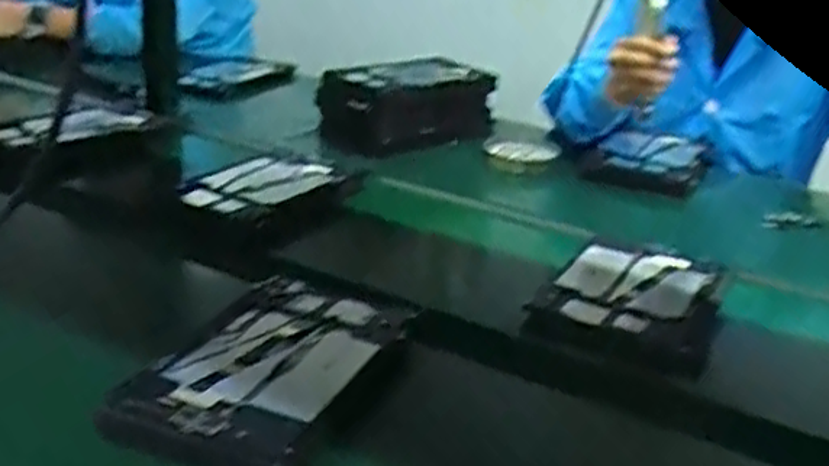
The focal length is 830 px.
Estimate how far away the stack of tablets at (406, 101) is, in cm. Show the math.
Endpoints: (314, 102), (497, 79)
Actual size: about 28.8 cm
Apparent size = sqrt((497 - 314)^2 + (102 - 79)^2) = 184 px
Depth = focal length * actual size / apparent size = 830 * 28.8 / 184 = 129.9 cm
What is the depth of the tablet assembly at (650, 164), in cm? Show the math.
Endpoints: (583, 152), (704, 174)
Actual size: about 18.6 cm
Apparent size = sqrt((704 - 583)^2 + (174 - 152)^2) = 123 px
Depth = focal length * actual size / apparent size = 830 * 18.6 / 123 = 125.5 cm
